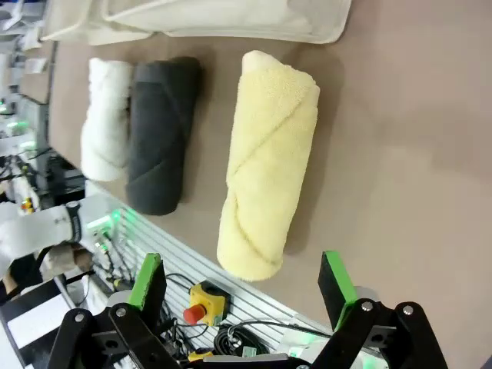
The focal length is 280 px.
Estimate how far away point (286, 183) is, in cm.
25.6
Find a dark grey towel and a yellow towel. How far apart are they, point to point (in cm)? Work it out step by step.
Dark grey towel: at (166, 86), depth ~ 31.2 cm
Yellow towel: at (275, 114), depth ~ 23.2 cm
Difference across the image ~ 13.6 cm
Depth difference = 31.2 - 23.2 = 8.0 cm
Distance = sqrt(difference across the image**2 + depth difference**2) = sqrt(13.6**2 + 8.0**2) = 15.8 cm
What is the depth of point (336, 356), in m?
0.073
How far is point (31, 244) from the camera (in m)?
0.591
